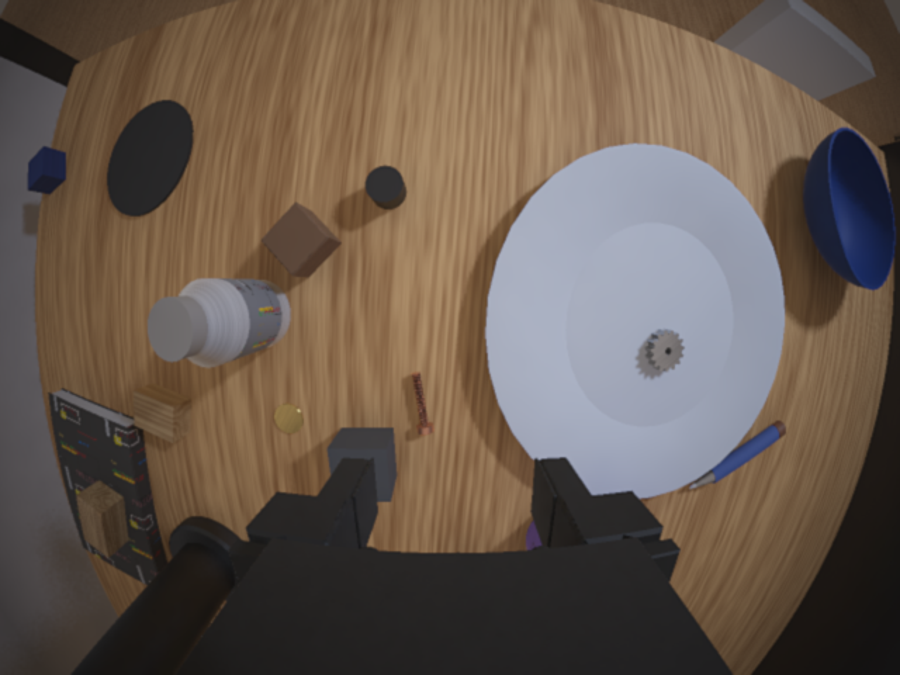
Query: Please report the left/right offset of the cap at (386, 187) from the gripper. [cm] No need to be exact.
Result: 4 left
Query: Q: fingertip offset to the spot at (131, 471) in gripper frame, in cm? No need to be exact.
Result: 28 left, 8 down and 10 forward
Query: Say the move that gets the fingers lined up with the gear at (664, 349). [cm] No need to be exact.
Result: 15 right and 3 up
